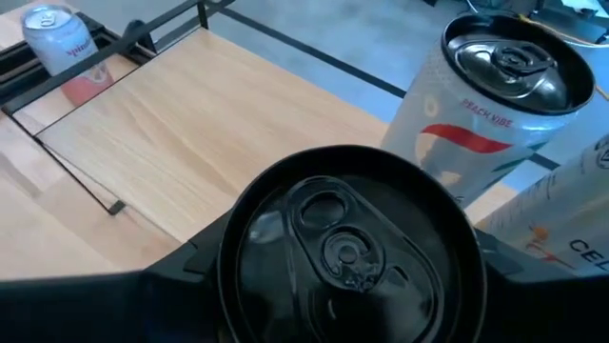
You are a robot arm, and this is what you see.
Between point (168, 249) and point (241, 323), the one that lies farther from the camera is point (168, 249).
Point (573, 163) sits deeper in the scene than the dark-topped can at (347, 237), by 64 millimeters.
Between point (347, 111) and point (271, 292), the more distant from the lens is point (347, 111).
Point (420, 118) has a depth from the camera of 122 millimeters.
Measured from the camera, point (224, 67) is 319 millimeters away.
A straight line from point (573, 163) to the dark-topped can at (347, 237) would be 130 millimeters long.
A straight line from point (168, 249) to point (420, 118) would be 330 millimeters long.
